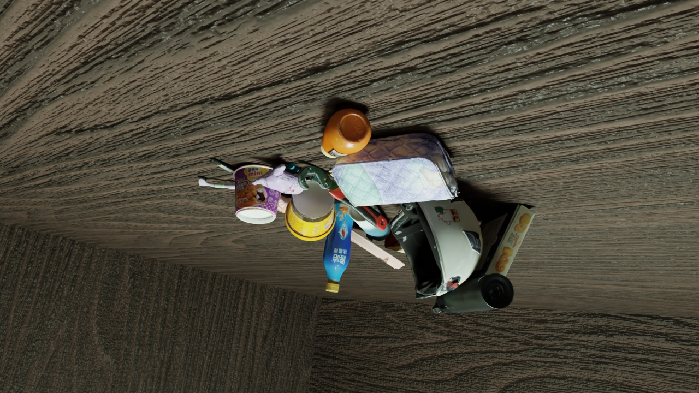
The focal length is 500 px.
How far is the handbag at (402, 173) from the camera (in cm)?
85.5
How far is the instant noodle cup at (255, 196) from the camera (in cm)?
106.5
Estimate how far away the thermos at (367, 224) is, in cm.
124.3
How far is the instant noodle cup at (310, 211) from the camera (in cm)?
111.7
